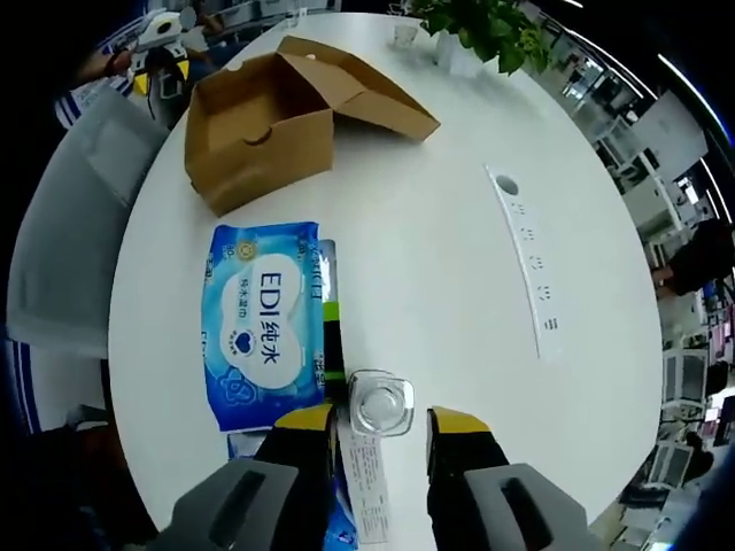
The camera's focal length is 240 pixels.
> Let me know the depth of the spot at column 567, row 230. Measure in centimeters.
Around 30.7 cm.
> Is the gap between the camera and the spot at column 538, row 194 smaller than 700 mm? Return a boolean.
True
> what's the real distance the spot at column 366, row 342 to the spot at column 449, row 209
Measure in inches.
Best guess: 7.2 in.
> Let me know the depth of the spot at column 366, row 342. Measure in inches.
The spot at column 366, row 342 sits about 8.7 in away.
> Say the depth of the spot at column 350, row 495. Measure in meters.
Around 0.129 m.
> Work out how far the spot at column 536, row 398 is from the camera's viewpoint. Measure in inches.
About 8.9 in.
